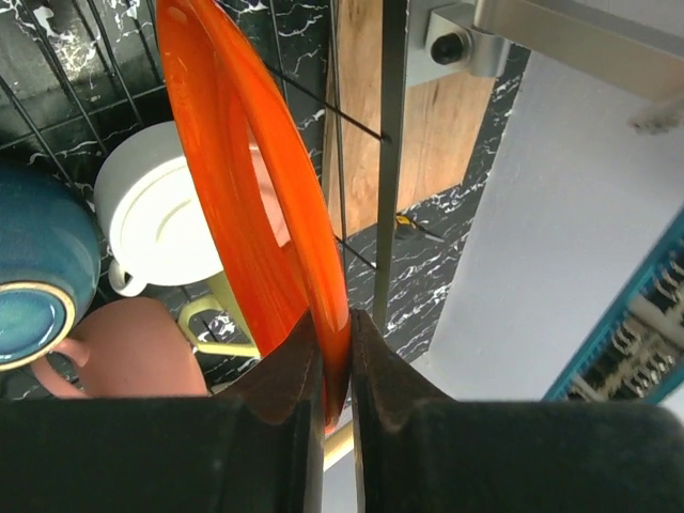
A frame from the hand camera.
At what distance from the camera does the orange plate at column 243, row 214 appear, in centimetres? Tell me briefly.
The range from the camera to the orange plate at column 243, row 214 is 16.6 cm.
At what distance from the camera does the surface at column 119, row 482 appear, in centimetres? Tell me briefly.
The range from the camera to the surface at column 119, row 482 is 3.0 cm.
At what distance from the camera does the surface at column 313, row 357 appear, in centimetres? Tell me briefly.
The range from the camera to the surface at column 313, row 357 is 9.9 cm.
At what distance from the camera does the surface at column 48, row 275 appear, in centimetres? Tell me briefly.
The range from the camera to the surface at column 48, row 275 is 23.3 cm.
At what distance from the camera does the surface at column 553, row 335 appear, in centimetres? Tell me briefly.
The range from the camera to the surface at column 553, row 335 is 72.7 cm.
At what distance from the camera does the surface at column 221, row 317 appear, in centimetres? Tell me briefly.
The range from the camera to the surface at column 221, row 317 is 49.1 cm.
